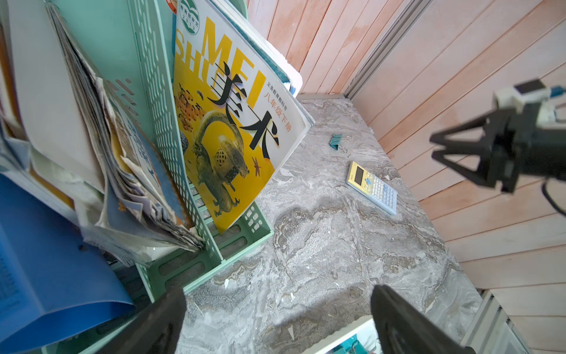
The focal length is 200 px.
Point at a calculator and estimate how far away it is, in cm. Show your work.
Position in the image: (368, 185)
Edge pixels: (349, 171), (396, 205)
Size in pixels = sqrt((396 - 349)**2 + (205 - 171)**2) = 58 px
True size ~ 16.1 cm
Depth = focal length * true size / size in pixels = 200 * 16.1 / 58 = 55.5 cm
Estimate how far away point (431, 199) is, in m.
0.633
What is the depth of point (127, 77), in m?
0.258
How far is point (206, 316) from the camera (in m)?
0.292
